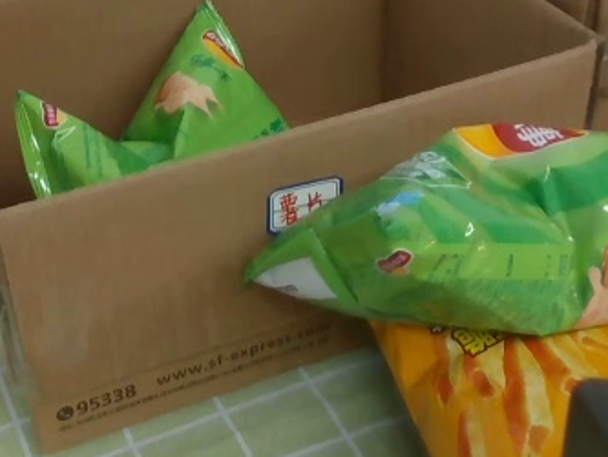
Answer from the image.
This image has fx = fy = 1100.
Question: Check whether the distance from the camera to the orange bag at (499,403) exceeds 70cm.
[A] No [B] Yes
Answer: [A]

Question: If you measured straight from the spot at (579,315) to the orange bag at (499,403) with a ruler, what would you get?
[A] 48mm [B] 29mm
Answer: [A]

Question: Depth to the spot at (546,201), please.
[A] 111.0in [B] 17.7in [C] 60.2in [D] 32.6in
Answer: [B]

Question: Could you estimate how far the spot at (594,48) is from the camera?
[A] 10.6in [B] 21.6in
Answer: [B]

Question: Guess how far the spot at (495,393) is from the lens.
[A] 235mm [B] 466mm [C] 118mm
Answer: [B]

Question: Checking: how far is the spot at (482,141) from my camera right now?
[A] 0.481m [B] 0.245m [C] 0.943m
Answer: [A]

